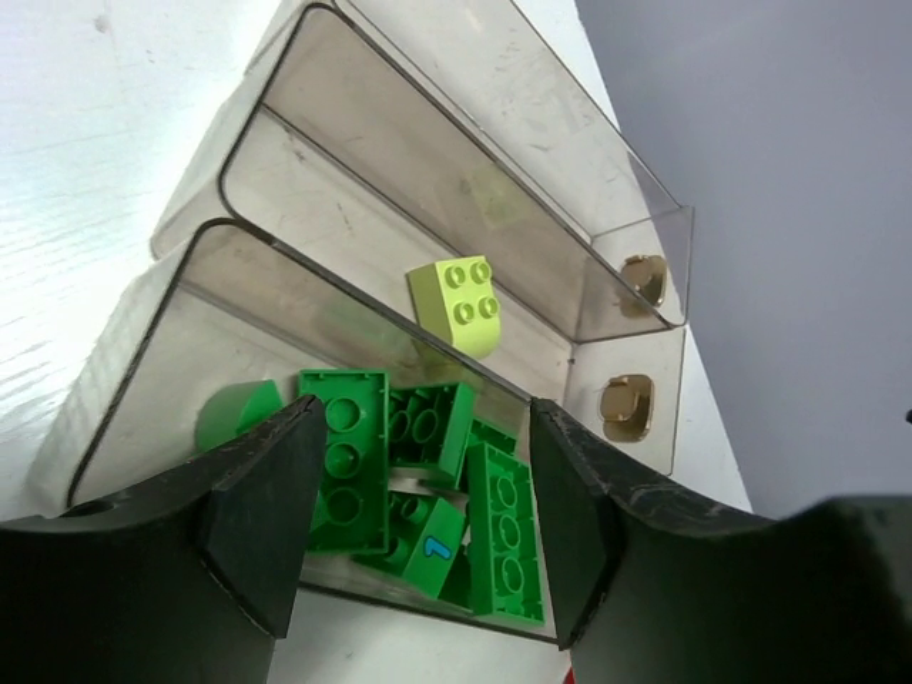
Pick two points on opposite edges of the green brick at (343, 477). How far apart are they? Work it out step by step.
True size: about 6.2 cm
Opposite edges: (343, 371), (343, 552)
Size in the image = 552 - 371 = 181 px
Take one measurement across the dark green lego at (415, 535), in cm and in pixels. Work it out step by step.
True size: about 3.1 cm
Opposite edges: (396, 577), (434, 496)
Size in the image = sqrt((434 - 396)^2 + (577 - 496)^2) = 89 px
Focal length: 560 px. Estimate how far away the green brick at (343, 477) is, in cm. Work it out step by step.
Depth = focal length * true size / size in the image = 560 * 6.2 / 181 = 19.2 cm
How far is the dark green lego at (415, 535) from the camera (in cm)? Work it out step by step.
Depth = focal length * true size / size in the image = 560 * 3.1 / 89 = 19.5 cm
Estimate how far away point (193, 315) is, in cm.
18.6
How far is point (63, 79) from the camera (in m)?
0.17
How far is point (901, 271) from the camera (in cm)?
40.1
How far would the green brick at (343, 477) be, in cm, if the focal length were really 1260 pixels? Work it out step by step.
Depth = focal length * true size / size in the image = 1260 * 6.2 / 181 = 43.2 cm
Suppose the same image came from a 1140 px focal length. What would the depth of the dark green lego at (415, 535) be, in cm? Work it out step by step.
Depth = focal length * true size / size in the image = 1140 * 3.1 / 89 = 39.7 cm
